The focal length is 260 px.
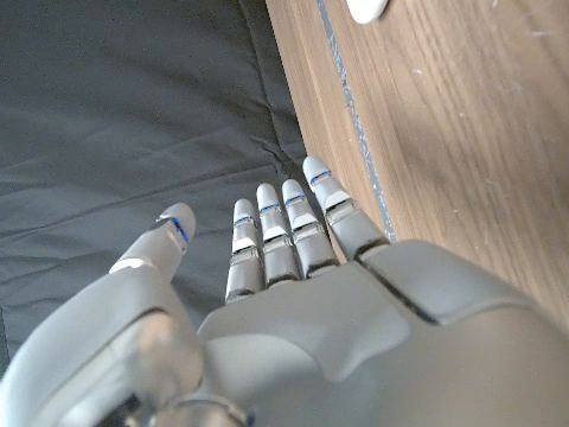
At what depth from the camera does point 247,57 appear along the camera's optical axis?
0.577 meters

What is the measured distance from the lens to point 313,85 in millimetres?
388

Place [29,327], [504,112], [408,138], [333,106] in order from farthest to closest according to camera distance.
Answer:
[29,327] > [333,106] > [408,138] > [504,112]

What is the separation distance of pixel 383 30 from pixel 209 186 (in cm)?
43.0

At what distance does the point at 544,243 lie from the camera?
130mm

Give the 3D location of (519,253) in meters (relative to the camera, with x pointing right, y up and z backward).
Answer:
(0.112, -0.018, -0.143)

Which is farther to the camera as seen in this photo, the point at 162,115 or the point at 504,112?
the point at 162,115

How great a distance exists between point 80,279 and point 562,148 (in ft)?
2.430

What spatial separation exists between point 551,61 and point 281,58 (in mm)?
525

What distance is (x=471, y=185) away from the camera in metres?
0.161

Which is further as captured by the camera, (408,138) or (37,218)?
(37,218)

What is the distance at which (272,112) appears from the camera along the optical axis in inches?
22.27

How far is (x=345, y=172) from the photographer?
13.68 inches

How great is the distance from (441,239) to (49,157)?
78.6 centimetres

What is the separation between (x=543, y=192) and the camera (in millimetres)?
126

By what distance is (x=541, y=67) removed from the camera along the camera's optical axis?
11.5 cm

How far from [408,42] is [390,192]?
109mm

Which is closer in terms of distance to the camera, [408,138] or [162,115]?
[408,138]

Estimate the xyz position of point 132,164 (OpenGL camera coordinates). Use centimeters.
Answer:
(-34.9, 10.4, -56.5)

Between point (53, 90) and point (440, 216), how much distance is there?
822mm

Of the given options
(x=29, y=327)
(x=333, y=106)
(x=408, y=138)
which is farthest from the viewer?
(x=29, y=327)

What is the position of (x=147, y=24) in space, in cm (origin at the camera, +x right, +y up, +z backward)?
(-32.2, 40.7, -59.1)

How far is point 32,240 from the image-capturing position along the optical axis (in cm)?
55.9
